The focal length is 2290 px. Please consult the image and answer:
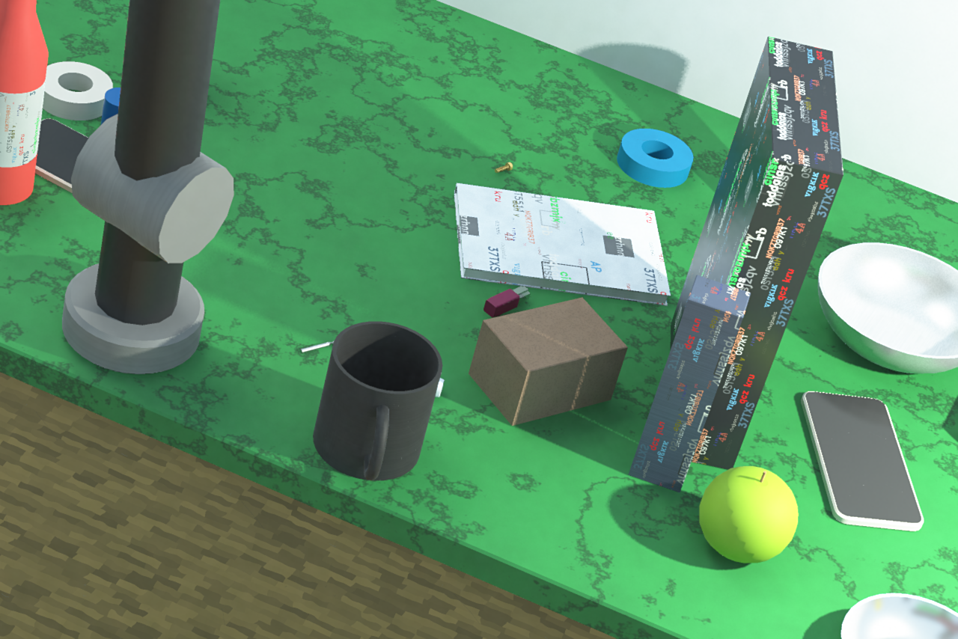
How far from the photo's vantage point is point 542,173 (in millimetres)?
2177

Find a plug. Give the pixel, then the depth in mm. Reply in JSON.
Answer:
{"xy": [506, 301], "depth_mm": 1984}

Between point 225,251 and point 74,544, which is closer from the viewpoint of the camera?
point 225,251

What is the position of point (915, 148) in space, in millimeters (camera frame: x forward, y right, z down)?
(2279, 435, -170)

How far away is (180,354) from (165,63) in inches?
10.74

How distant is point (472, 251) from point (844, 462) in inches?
14.88

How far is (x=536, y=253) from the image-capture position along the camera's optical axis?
205.2 centimetres

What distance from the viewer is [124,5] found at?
2252 millimetres

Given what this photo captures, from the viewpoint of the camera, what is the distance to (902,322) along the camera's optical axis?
210.2cm

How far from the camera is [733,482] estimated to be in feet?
5.82

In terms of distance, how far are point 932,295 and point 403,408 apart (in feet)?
2.00

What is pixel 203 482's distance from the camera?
2825 millimetres

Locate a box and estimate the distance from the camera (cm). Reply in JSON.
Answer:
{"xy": [689, 382], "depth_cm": 179.0}

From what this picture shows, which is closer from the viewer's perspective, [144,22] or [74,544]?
[144,22]

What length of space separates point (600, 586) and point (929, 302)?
53.5 centimetres

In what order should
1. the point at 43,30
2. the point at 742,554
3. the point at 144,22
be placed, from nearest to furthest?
1. the point at 144,22
2. the point at 742,554
3. the point at 43,30

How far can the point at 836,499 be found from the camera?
187.7cm

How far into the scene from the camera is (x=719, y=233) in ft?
6.14

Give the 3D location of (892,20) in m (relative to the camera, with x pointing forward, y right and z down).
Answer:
(2.216, 0.400, -0.289)
